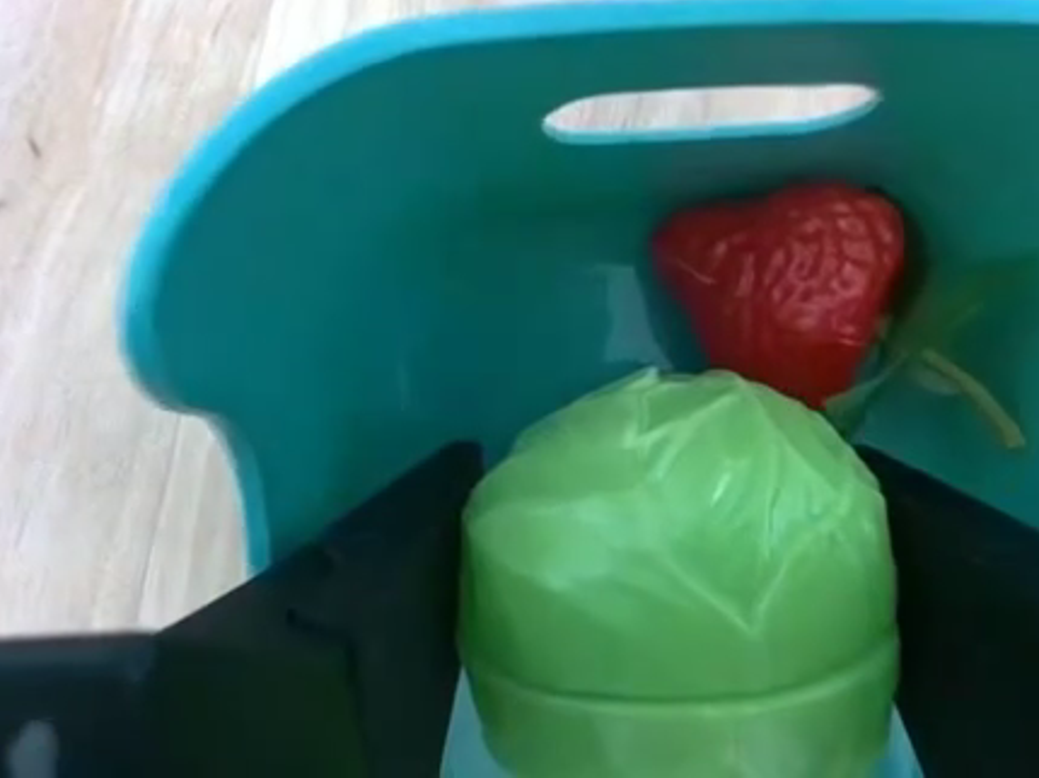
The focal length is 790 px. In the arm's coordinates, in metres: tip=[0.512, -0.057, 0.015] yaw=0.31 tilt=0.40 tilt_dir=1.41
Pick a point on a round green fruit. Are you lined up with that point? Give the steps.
Round green fruit: pixel (672, 542)
Where the gripper would land: (673, 487)
Gap right in the image ≈ -0.010 m
Gap up in the image ≈ 0.001 m
Image right, in the arm's axes = (cos(yaw), sin(yaw)) = (cos(0.31), sin(0.31)) = (0.952, 0.305)
Image up, in the arm's axes = (-sin(yaw), cos(yaw)) = (-0.305, 0.952)
Move = gap right * image right + gap up * image up = -0.010 * (0.952, 0.305) + 0.001 * (-0.305, 0.952) = (-0.010, -0.002) m
Goal = tip + move = (0.512, -0.057) + (-0.010, -0.002) = (0.502, -0.059) m
Length of the move = sqrt((-0.010)^2 + (-0.002)^2) = 0.010 m
Lined up (within 0.02 m)? 0.010 < 0.02, so yes
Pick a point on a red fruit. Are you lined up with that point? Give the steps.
Red fruit: pixel (781, 286)
Where the gripper would land: (673, 487)
Gap right in the image ≈ 0.011 m
Gap up in the image ≈ 0.027 m
Image right, in the arm's axes = (cos(yaw), sin(yaw)) = (cos(0.31), sin(0.31)) = (0.952, 0.305)
Image up, in the arm's axes = (-sin(yaw), cos(yaw)) = (-0.305, 0.952)
Move = gap right * image right + gap up * image up = 0.011 * (0.952, 0.305) + 0.027 * (-0.305, 0.952) = (0.002, 0.029) m
Goal = tip + move = (0.512, -0.057) + (0.002, 0.029) = (0.514, -0.028) m
Length of the move = sqrt(0.002^2 + 0.029^2) = 0.029 m
Lined up (within 0.02 m)? 0.029 >= 0.02, so no
